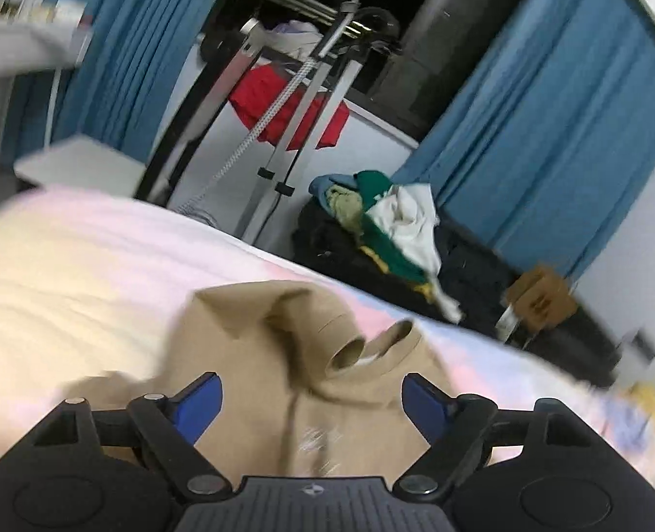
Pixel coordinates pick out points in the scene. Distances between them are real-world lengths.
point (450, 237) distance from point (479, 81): 72 cm
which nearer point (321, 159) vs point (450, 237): point (450, 237)
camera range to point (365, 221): 119 cm
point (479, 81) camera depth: 131 cm
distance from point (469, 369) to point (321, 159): 121 cm
